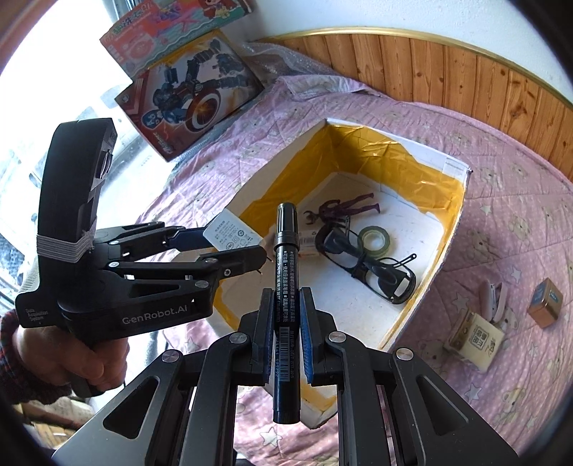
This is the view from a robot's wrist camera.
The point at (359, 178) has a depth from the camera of 35.5 centimeters.
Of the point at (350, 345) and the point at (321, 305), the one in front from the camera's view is the point at (350, 345).
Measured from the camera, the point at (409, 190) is 29.0 centimeters away.
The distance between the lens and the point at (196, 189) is 51.0 centimeters.
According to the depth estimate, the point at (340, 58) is 51.2 centimeters from the camera.
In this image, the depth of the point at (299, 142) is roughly 29.5 centimeters.
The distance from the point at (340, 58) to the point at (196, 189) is 59.9 centimeters.
